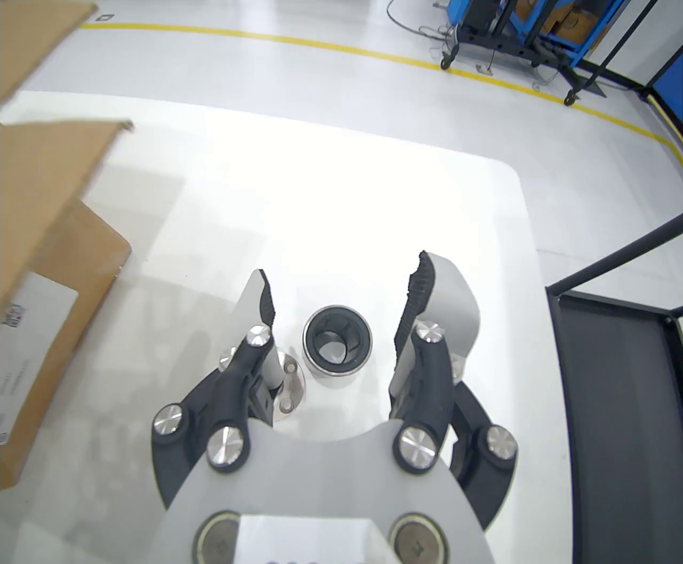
Measured from the camera, the point at (467,111) is 146.1 centimetres away.
From the lens, the point at (79,102) is about 35.6 centimetres away.
The Euclidean distance from the flanged bearing at (336,342) to the point at (370,246) measures 12.6 centimetres.
distance from the table at (341,176) to the point at (126,512) is roughly 39.4 centimetres
Between the point at (357,249) and the point at (79,102), the distance is 47.3 centimetres.
In this photo, of the table at (341,176) and the flanged bearing at (336,342), the one closer to the camera is the flanged bearing.
From the viewpoint of this photo, the point at (370,246) is 29.7 centimetres away.
The z-distance from the camera to the point at (357,249) is 29.5 centimetres.
